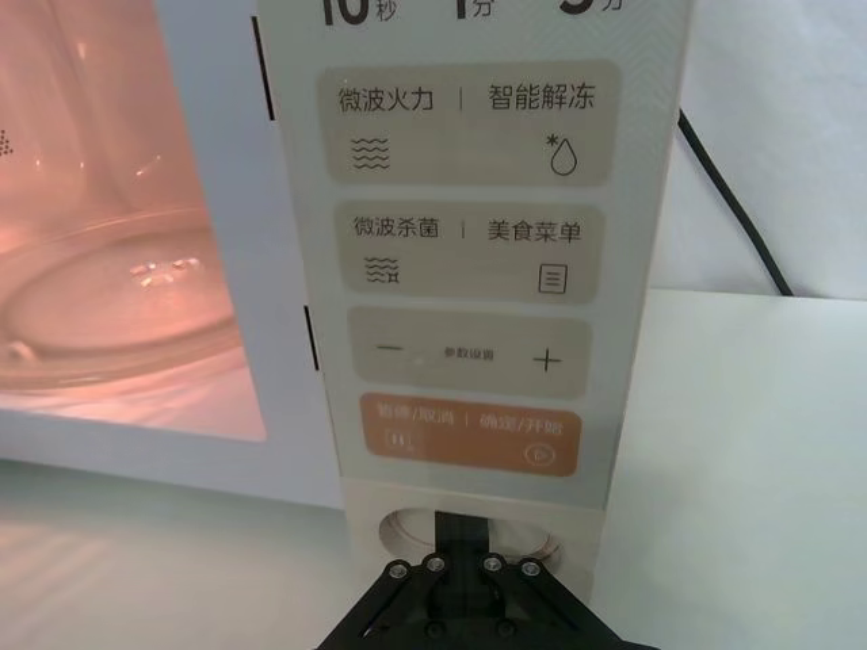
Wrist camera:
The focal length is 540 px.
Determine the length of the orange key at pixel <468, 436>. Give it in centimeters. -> roughly 6 centimeters
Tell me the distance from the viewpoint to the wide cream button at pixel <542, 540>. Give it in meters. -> roughly 0.16 meters
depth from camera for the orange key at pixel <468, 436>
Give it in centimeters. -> roughly 14 centimeters
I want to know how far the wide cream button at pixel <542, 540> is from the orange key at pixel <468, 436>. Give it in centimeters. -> roughly 4 centimeters
